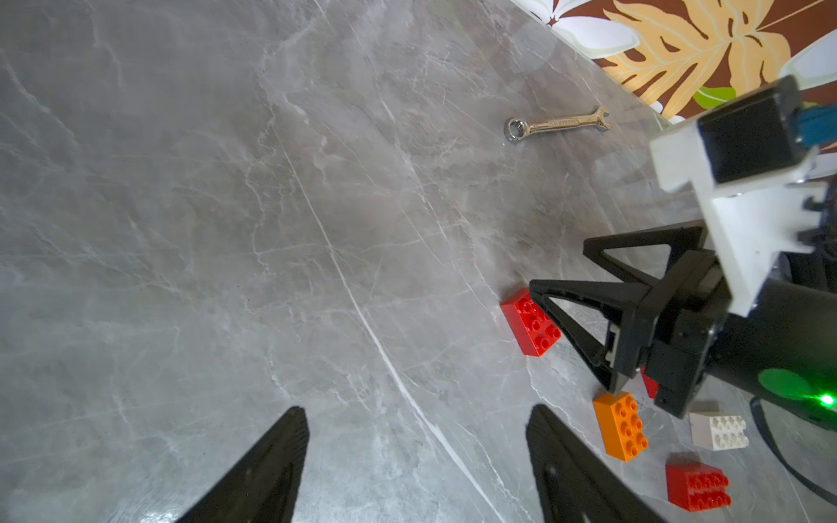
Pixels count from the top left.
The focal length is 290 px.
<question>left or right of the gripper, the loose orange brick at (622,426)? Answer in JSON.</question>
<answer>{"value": "right"}</answer>
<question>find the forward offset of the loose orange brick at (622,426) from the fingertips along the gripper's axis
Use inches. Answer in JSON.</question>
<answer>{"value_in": 4.6}</answer>
